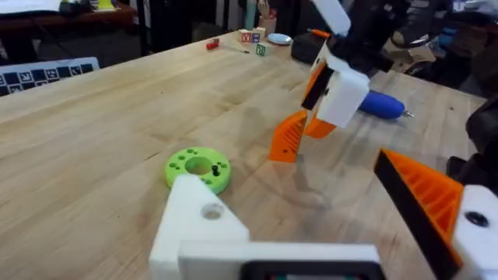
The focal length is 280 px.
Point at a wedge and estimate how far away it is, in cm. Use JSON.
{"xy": [289, 136], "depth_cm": 41.9}
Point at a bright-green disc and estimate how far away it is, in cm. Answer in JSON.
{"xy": [198, 169], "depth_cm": 40.4}
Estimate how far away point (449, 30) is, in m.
1.637
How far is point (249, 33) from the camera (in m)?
0.902
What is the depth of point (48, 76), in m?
1.324
